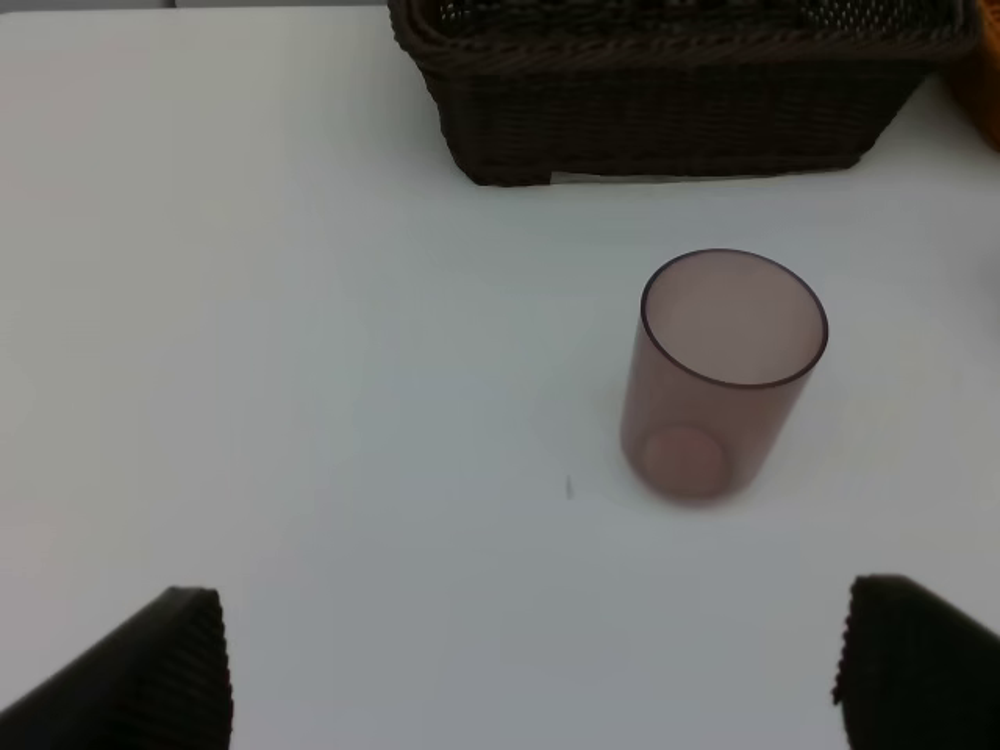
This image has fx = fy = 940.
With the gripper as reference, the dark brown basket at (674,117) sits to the right.
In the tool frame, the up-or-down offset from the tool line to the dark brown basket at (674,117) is 0.8 cm up.
